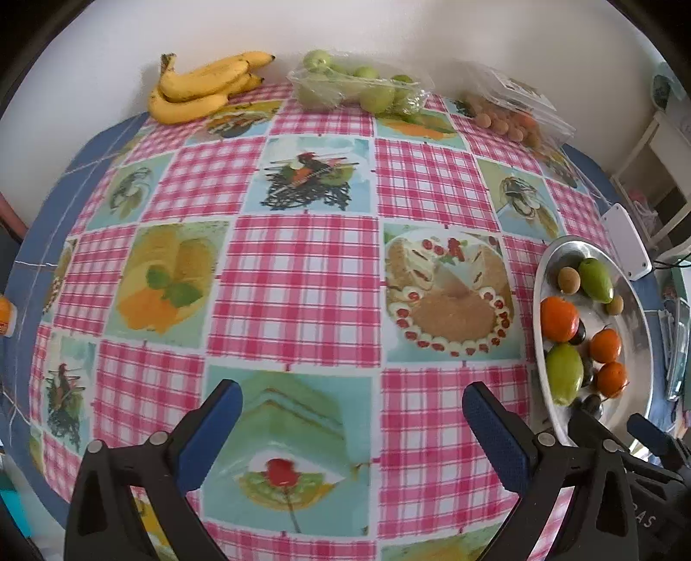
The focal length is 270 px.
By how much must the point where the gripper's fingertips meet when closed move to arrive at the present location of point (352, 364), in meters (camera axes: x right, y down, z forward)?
(0.002, 0.005, 0.039)

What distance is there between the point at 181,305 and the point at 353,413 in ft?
0.492

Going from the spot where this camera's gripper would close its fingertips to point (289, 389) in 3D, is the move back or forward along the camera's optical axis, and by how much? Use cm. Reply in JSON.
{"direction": "forward", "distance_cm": 3.0}

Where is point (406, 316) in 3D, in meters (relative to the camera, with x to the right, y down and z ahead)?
(0.039, 0.009, 0.184)

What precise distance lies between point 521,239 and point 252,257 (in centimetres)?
24.9

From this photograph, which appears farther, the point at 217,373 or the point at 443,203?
the point at 443,203

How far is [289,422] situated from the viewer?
0.500 ft

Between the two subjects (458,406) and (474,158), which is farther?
(474,158)

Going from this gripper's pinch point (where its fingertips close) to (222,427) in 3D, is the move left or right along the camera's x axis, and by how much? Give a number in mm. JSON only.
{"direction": "left", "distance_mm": 47}

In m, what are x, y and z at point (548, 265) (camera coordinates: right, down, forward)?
(0.172, -0.033, 0.182)

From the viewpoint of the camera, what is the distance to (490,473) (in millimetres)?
142

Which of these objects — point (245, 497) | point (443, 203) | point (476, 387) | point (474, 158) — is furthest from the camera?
point (474, 158)

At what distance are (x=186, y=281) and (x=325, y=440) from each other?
15.9 cm

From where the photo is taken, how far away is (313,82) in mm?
226

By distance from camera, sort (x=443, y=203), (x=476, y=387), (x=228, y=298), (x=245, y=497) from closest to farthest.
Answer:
(x=476, y=387) < (x=245, y=497) < (x=228, y=298) < (x=443, y=203)

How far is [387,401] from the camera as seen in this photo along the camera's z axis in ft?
0.530

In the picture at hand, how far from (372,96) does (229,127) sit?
0.603 feet

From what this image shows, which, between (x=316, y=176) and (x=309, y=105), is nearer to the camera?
(x=316, y=176)

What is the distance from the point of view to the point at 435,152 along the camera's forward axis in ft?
0.839

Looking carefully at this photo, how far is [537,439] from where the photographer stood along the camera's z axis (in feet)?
0.198

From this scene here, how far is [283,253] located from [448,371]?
0.149 metres

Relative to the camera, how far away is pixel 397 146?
255mm

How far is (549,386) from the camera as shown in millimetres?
147

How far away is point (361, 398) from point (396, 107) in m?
0.325

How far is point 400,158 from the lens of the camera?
246 millimetres

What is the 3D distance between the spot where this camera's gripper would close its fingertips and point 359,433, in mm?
52

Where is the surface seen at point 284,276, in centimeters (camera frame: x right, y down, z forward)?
(-4.8, -2.0, 19.0)
